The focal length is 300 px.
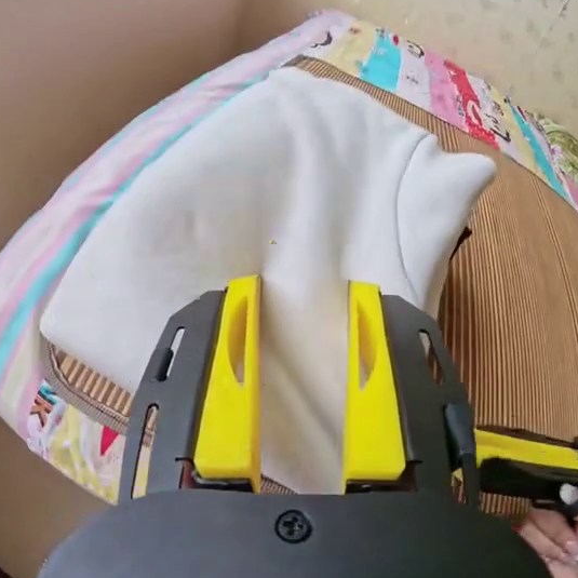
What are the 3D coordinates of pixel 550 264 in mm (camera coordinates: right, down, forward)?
(654, -64, 591)

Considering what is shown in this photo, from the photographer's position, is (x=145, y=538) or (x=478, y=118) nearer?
(x=145, y=538)

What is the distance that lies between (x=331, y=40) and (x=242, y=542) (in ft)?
4.582

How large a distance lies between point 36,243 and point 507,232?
0.907 m

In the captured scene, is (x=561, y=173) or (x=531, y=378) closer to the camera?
(x=531, y=378)

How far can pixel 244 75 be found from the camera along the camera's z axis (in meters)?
0.662

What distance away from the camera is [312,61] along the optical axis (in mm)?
813

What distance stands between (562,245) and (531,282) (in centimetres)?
30.9

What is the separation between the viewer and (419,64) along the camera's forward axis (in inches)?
43.52

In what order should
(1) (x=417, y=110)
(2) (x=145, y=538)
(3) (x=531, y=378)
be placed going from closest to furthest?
(2) (x=145, y=538), (3) (x=531, y=378), (1) (x=417, y=110)

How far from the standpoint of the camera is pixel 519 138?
98.9 centimetres

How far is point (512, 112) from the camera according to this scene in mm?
1159

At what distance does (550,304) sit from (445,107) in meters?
0.790

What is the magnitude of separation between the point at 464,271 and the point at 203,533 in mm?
574

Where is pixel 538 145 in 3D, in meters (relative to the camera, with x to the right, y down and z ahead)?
(1.181, -0.696, 1.058)

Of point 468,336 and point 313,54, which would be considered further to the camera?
point 313,54

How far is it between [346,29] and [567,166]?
126.6cm

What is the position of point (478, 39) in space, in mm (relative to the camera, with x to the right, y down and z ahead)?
(1007, -1376, 1127)

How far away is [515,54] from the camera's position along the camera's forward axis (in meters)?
1.082

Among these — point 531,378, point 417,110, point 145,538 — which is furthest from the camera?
point 417,110

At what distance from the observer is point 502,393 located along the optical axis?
1.282ft

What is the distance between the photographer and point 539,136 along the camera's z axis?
1124 mm

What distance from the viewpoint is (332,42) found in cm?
96.1
